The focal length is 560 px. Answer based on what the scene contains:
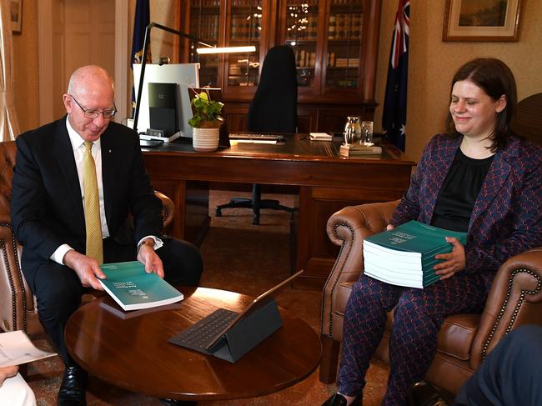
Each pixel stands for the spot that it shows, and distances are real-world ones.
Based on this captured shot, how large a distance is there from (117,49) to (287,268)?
3.57 meters

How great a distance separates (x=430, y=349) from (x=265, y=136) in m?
2.23

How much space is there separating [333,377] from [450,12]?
14.2ft

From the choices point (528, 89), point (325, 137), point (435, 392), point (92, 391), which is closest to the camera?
point (435, 392)

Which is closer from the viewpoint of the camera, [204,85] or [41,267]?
[41,267]

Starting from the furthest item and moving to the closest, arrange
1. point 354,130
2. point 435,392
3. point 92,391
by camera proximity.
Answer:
point 354,130 → point 92,391 → point 435,392

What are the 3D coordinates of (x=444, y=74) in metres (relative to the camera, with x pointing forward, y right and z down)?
(5.55, 1.72, -1.28)

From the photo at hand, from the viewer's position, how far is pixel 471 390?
1286 millimetres

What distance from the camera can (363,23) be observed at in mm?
5230

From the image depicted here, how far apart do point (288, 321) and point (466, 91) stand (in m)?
0.96

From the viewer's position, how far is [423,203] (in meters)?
2.02

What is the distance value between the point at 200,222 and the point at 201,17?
2632 mm

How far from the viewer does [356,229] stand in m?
2.06

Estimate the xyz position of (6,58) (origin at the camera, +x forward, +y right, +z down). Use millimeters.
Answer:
(4188, -1990, -1085)

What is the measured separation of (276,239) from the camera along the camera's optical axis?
13.4 feet

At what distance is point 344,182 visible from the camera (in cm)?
295

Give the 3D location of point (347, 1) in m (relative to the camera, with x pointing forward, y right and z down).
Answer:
(5.24, 0.72, -1.90)

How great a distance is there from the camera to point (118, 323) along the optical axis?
4.92 ft

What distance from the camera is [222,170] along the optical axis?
3.00 metres

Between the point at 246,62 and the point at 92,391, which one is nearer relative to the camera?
the point at 92,391

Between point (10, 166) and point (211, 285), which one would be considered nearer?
point (10, 166)

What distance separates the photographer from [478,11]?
527 cm

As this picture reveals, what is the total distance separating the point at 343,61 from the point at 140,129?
8.43 ft
